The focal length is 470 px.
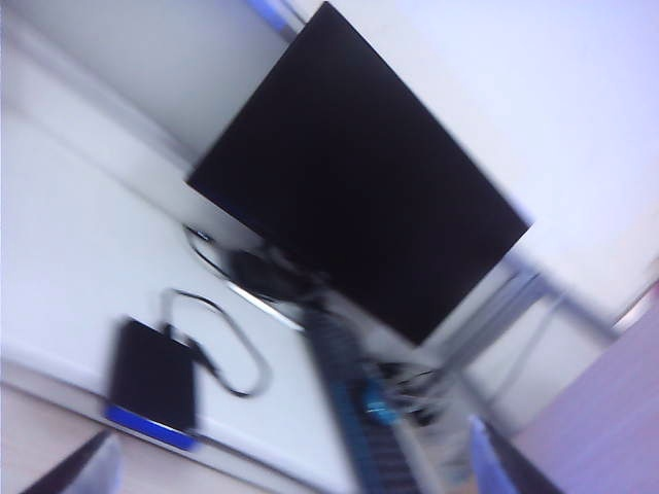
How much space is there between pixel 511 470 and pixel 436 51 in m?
0.886

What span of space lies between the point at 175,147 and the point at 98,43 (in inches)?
6.85

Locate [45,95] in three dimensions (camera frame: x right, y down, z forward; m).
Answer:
(-0.413, -0.216, 0.662)

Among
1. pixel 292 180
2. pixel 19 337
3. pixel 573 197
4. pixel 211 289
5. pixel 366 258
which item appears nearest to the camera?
pixel 19 337

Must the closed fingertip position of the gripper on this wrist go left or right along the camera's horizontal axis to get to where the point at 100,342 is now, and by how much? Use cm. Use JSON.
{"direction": "left", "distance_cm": 18.9}

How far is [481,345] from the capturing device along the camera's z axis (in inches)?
42.39

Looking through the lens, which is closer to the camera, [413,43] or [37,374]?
[37,374]

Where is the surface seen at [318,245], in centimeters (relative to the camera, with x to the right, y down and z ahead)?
(-3.3, -0.5, 77.1)

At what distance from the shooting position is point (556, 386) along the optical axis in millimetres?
914

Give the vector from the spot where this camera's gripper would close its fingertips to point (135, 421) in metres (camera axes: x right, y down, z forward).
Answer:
(-0.137, 0.087, 0.243)

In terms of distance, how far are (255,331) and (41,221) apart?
291mm

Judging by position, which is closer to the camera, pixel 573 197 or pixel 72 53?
pixel 72 53

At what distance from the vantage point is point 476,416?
98.1cm

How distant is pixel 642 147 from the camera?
1075 millimetres

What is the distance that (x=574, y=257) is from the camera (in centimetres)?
115.4

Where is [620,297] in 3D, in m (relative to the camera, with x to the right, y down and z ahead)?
(0.754, 0.133, 1.257)

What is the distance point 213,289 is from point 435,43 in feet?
1.926

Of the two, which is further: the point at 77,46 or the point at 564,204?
the point at 564,204

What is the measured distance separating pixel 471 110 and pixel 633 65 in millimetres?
381

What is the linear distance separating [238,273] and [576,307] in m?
0.689

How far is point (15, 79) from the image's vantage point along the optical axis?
0.644m

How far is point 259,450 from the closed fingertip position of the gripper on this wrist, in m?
0.389

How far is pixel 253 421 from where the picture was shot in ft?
1.528

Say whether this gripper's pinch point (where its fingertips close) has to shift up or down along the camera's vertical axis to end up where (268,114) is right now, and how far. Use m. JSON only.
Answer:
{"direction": "up", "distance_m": 0.230}

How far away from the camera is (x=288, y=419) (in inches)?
20.42

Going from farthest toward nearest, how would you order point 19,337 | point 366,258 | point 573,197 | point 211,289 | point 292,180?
point 573,197 → point 366,258 → point 292,180 → point 211,289 → point 19,337

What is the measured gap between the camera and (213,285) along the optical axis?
2.192ft
